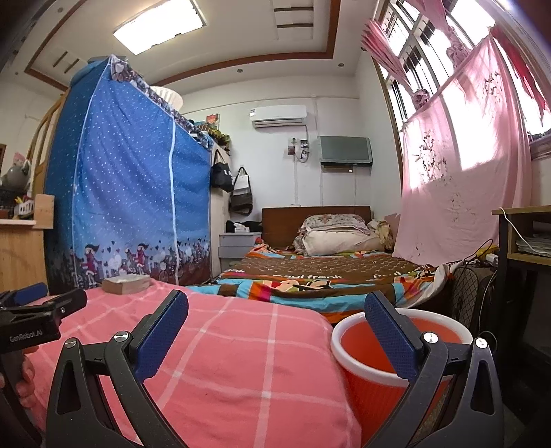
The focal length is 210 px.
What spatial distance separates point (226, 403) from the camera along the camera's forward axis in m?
0.163

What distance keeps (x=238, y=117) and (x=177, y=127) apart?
5.782 ft

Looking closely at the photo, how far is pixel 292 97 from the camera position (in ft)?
9.160

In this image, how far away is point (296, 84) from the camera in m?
2.782

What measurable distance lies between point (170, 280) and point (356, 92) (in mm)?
3511

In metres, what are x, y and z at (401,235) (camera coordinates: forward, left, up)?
(1.636, -1.143, -0.044)

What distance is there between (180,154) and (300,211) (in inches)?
64.43

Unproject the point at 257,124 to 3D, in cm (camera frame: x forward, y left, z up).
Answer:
(278.5, 21.9, 151.9)

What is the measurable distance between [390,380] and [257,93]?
3.596 meters

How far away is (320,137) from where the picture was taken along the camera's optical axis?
266.1 cm

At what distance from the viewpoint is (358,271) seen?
1246 mm

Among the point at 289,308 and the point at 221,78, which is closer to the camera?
the point at 289,308

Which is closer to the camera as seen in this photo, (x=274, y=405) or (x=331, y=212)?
(x=274, y=405)

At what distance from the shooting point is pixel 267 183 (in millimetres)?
2845

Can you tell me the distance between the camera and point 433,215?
1.204 m

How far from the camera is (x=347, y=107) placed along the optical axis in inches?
105.99

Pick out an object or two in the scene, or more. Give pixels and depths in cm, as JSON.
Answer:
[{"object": "thick worn book", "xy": [125, 283], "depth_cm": 42.8}]
